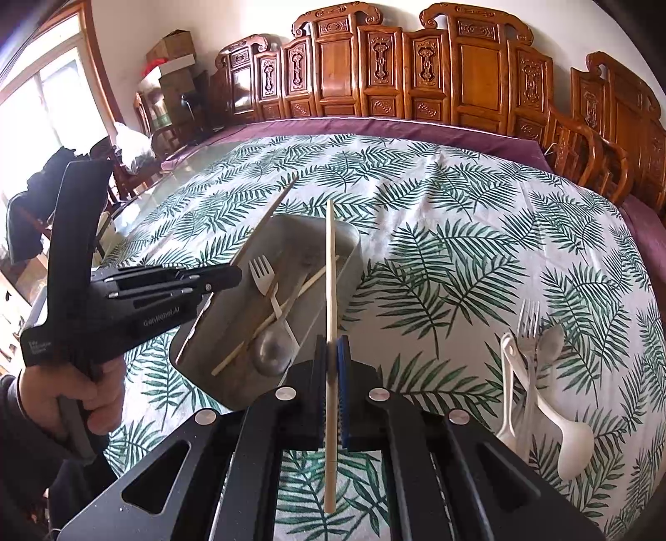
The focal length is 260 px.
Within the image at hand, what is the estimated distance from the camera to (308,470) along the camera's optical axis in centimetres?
16.4

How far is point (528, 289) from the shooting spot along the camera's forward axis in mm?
230

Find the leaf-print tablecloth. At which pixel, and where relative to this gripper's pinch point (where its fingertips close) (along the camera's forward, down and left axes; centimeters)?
(479, 233), offset (16.8, -10.0, -19.6)

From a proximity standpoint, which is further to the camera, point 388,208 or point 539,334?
point 388,208

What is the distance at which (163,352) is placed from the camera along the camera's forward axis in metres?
0.256

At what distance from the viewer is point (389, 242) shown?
1.012ft

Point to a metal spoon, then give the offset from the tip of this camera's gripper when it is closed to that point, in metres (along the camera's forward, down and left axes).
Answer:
(273, 351), offset (0.107, 0.031, 0.057)

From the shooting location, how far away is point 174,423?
0.197 m

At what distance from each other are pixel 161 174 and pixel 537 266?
1.921 metres

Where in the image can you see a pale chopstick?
(330, 257)

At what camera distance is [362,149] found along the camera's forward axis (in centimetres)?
50.8

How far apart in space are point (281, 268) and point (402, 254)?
5.70 inches

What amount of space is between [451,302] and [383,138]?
0.466m

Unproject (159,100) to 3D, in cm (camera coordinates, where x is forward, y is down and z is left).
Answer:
(115.7, -128.1, 121.6)

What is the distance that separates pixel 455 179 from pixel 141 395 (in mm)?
566

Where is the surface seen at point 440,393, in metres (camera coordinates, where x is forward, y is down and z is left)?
(0.187, 0.095, -0.092)

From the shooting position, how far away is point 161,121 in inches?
50.83

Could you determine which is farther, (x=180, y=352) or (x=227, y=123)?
(x=227, y=123)

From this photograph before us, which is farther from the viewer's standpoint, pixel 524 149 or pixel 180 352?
pixel 524 149

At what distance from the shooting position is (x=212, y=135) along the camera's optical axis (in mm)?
1405
